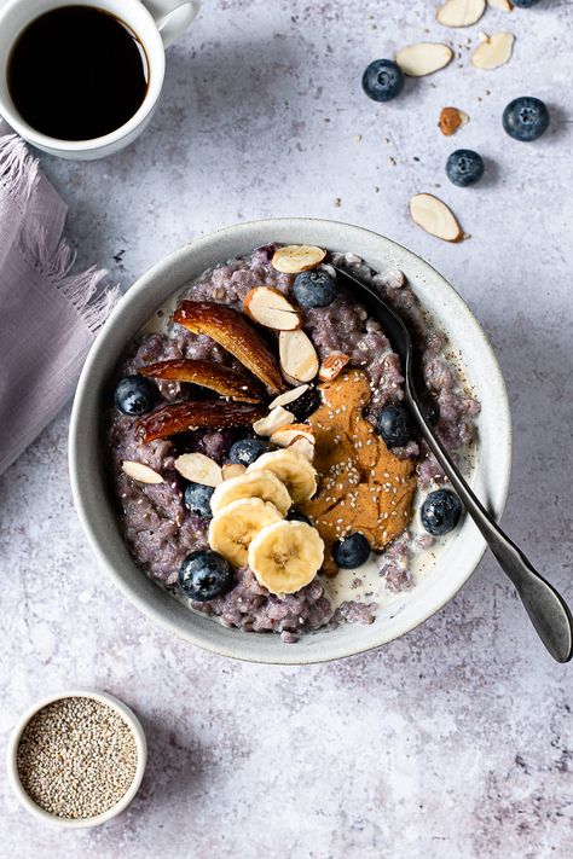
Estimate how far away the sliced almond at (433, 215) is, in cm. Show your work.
Opposite edges: (411, 197), (462, 240)
Real span ≈ 2.6 cm
Apparent span = √((462 - 411)² + (240 - 197)²) = 67 px
Focal length ≈ 1590 px
Depth = focal length · real span / apparent span = 1590 · 2.6 / 67 = 61.7 cm
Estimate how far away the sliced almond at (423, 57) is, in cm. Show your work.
Opposite edges: (397, 65), (452, 49)
Real span ≈ 2.3 cm
Apparent span = √((452 - 397)² + (65 - 49)²) = 57 px
Depth = focal length · real span / apparent span = 1590 · 2.3 / 57 = 64.2 cm
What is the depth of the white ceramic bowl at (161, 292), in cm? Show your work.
Opposite edges: (290, 218), (290, 666)
Real span ≈ 16.4 cm
Apparent span = 666 - 218 = 448 px
Depth = focal length · real span / apparent span = 1590 · 16.4 / 448 = 58.2 cm
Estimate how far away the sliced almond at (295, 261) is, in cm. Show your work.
Opposite edges: (271, 259), (324, 259)
Real span ≈ 1.9 cm
Apparent span = 324 - 271 = 53 px
Depth = focal length · real span / apparent span = 1590 · 1.9 / 53 = 57.0 cm
